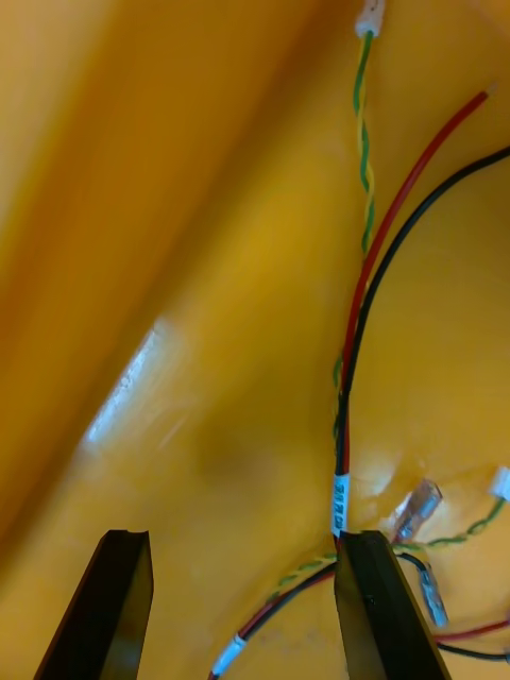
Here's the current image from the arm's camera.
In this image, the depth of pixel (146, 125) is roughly 9.3 centimeters.
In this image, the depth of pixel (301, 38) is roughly 8.5 centimeters.
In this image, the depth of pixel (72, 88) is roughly 9.1 centimeters.
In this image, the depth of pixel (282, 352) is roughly 10.7 centimeters.
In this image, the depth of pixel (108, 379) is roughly 11.5 centimeters.
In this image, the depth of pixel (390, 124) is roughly 8.7 centimeters.
